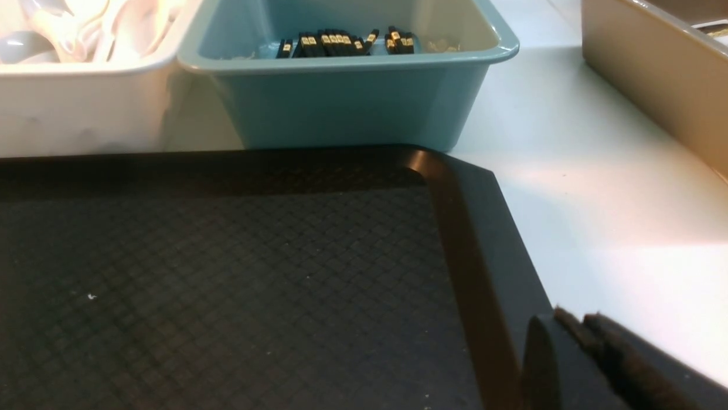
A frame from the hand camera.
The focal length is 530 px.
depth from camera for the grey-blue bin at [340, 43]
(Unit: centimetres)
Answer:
56.5
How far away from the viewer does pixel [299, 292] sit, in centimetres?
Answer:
29.9
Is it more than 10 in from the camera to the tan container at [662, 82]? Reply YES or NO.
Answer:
YES.
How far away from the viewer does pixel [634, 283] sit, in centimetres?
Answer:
31.1
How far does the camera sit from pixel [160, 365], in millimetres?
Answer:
262
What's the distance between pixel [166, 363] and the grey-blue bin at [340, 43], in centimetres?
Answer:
39.8
